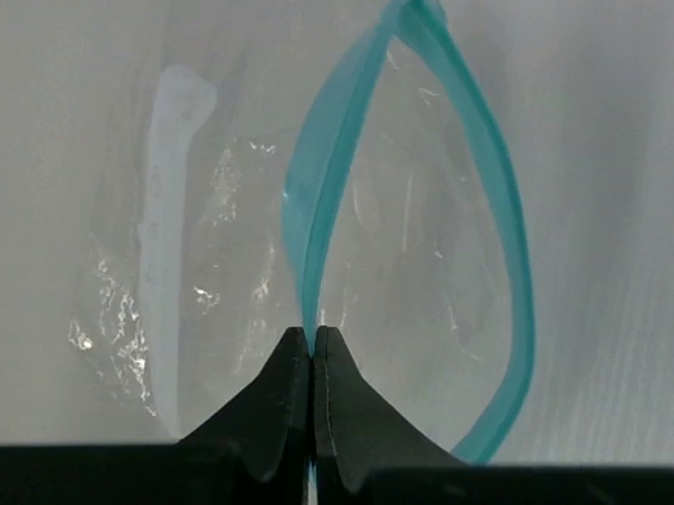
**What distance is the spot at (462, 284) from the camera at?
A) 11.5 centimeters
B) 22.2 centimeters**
B) 22.2 centimeters

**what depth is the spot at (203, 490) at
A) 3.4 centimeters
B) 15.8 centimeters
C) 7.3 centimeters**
A) 3.4 centimeters

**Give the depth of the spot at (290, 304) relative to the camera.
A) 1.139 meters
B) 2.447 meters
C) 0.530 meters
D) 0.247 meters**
D) 0.247 meters

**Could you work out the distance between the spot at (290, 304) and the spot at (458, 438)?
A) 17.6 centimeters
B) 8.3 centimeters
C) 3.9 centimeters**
B) 8.3 centimeters

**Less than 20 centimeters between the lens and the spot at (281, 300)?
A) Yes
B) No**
B) No

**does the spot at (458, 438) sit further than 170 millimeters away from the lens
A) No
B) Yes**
B) Yes

